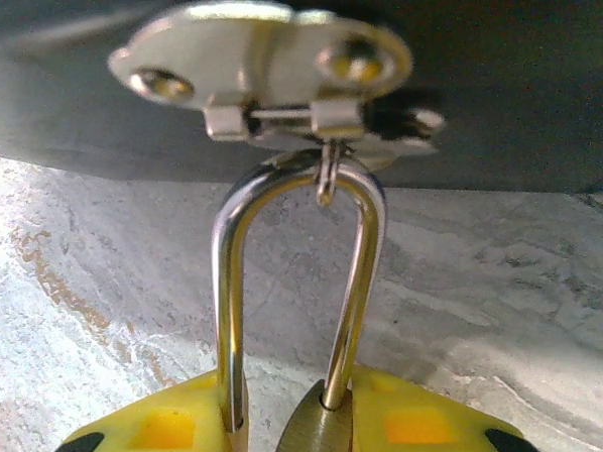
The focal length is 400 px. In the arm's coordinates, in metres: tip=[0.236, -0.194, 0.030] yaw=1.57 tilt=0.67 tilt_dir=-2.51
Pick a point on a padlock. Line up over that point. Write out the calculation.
Padlock: pixel (311, 446)
Going straight down, the gripper lands at: (316, 375)
Gap right in the picture ≈ 0.009 m
Gap up in the picture ≈ -0.007 m
Picture right, in the arm's axes = (cos(yaw), sin(yaw)) = (cos(1.57), sin(1.57)) = (0.001, 1.000)
Picture up, in the arm's axes = (-sin(yaw), cos(yaw)) = (-1.000, 0.001)
Move = gap right · picture right + gap up · picture up = 0.009 · (0.001, 1.000) + (-0.007) · (-1.000, 0.001) = (0.007, 0.009) m
Target = tip + move = (0.236, -0.194) + (0.007, 0.009) = (0.243, -0.185) m
Length of the move = √(0.007² + 0.009²) = 0.011 m
Already lined up (within 0.02 m)? 0.011 < 0.02, so yes
